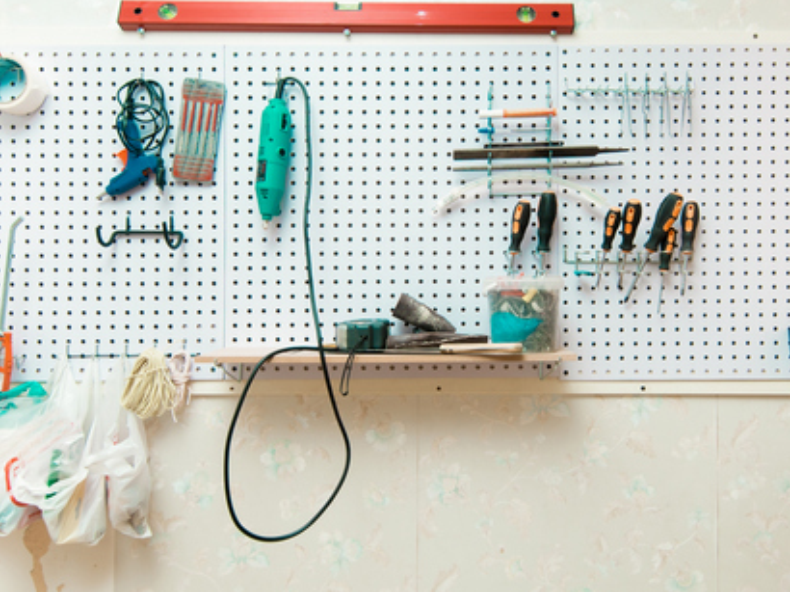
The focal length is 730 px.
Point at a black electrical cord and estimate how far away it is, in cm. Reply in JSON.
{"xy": [291, 348], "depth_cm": 91.2}
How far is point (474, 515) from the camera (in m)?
1.032
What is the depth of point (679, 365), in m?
1.026
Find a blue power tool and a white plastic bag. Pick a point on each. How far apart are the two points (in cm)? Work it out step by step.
Blue power tool: at (274, 155), depth ~ 98.5 cm
White plastic bag: at (20, 452), depth ~ 92.6 cm
Offset in the image plane ~ 49.5 cm
Depth offset = 98.5 - 92.6 = 5.9 cm
Distance = sqrt(offset in the image plane**2 + depth offset**2) = sqrt(49.5**2 + 5.9**2) = 49.9 cm
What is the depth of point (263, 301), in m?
1.027
